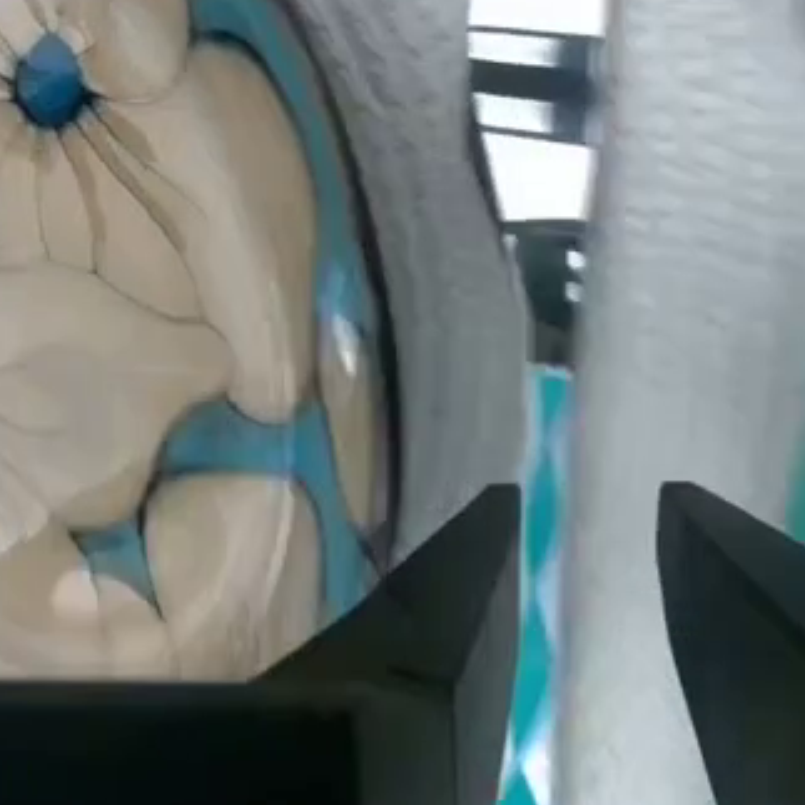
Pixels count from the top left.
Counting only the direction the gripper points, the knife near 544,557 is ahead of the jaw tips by 1.6 centimetres.
